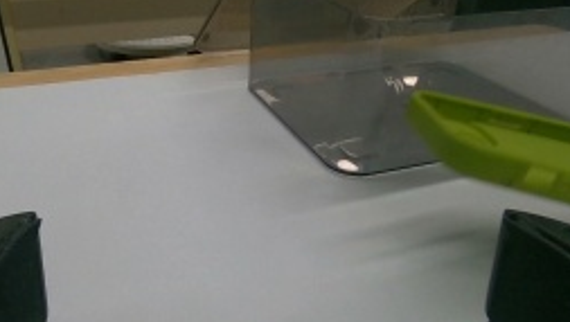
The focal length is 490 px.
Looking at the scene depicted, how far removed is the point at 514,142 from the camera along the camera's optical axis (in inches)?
9.53

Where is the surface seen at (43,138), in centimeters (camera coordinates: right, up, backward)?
(-16.9, 1.7, -32.6)

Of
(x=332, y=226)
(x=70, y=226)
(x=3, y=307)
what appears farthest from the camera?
(x=332, y=226)

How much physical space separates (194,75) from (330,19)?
18.3 centimetres

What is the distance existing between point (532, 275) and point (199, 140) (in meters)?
0.276

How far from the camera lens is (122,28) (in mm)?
1426

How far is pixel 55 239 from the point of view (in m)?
0.238

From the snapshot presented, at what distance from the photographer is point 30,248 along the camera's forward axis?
80 millimetres

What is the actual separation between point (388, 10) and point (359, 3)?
0.112 ft

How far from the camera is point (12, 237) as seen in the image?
0.076m

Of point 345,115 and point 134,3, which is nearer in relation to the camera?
point 345,115

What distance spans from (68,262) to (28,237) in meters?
0.163

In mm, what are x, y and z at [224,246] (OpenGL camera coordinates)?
(-32, -45, -250)

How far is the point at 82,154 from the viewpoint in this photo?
1.023ft

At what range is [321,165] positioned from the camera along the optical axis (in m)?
0.330

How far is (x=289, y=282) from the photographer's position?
0.765 feet

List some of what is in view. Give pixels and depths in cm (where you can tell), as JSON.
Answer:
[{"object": "case", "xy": [555, 154]}, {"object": "bin", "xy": [453, 57], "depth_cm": 30.2}]

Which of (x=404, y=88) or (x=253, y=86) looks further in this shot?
(x=253, y=86)
